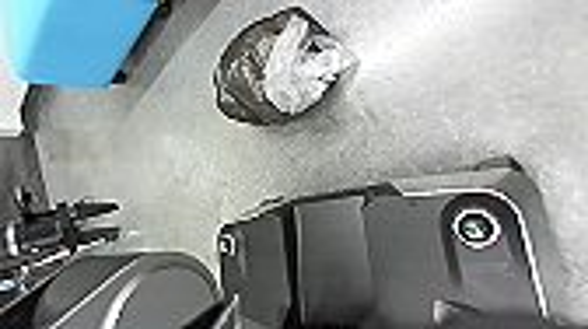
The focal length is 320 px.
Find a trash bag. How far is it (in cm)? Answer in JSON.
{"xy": [243, 82], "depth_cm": 75.3}
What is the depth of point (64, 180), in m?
2.17
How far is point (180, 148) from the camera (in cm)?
132.7
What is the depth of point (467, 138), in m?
0.69
